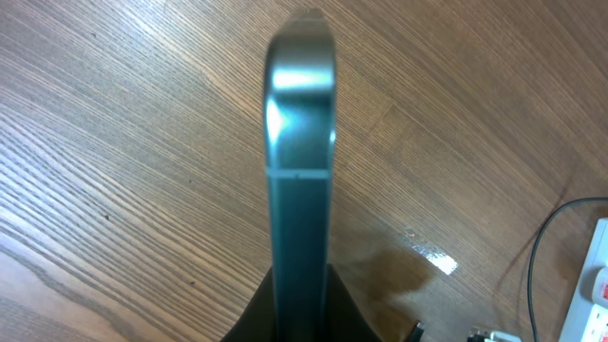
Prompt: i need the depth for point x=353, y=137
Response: 31.8 centimetres

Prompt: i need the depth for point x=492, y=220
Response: 36.6 centimetres

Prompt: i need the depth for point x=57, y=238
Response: 28.2 centimetres

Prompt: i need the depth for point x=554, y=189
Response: 37.5 centimetres

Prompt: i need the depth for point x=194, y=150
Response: 29.2 centimetres

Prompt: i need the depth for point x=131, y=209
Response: 29.0 centimetres

